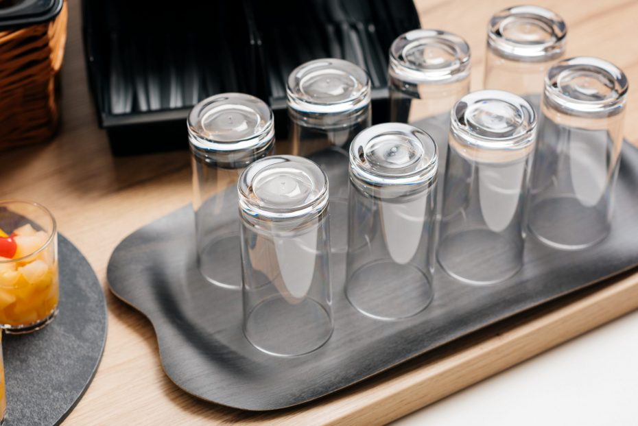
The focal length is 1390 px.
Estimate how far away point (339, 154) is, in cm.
109.3
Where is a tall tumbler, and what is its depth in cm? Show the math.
Position in the image: (428, 83)
Edge pixels: (427, 29), (438, 215)
Span in pixels = √((438 − 427)² + (215 − 29)²) = 186 px
Actual span ≈ 14.4 cm
Depth = focal length × actual span ÷ span in pixels = 1390 × 14.4 ÷ 186 = 107.6 cm
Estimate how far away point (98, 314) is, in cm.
103.5
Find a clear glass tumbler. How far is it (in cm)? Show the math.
Position in the image: (285, 255)
Edge pixels: (282, 155), (289, 355)
Span in pixels = √((289 − 282)² + (355 − 155)²) = 200 px
Actual span ≈ 14.2 cm
Depth = focal length × actual span ÷ span in pixels = 1390 × 14.2 ÷ 200 = 98.7 cm
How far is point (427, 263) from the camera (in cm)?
104.5
